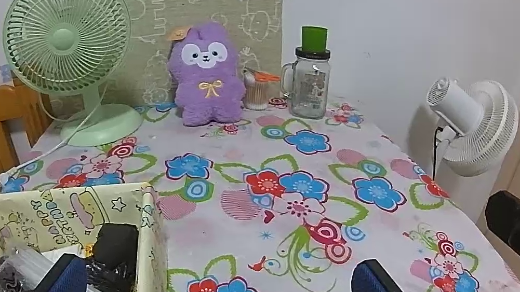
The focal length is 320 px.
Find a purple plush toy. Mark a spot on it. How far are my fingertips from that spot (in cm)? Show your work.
Where the fingertips would meet: pixel (216, 249), depth ≈ 13.1 cm
Purple plush toy: pixel (208, 81), depth ≈ 59.5 cm
Ahead = object depth - fingertip depth = 59.5 - 13.1 = 46.4 cm
Right of the fingertips ≈ -1.8 cm
Down from the fingertips ≈ -19.5 cm
Total distance = √(ahead² + right² + down²) = √(46.4² + (-1.8)² + (-19.5)²) = 50.4 cm
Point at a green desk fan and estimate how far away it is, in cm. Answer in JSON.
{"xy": [69, 47], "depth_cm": 42.8}
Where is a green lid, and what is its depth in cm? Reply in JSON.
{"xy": [315, 39], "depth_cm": 56.6}
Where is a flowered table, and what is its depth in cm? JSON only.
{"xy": [318, 219], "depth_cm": 37.9}
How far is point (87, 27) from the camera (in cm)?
42.9
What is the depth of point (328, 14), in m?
0.663
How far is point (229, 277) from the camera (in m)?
0.309
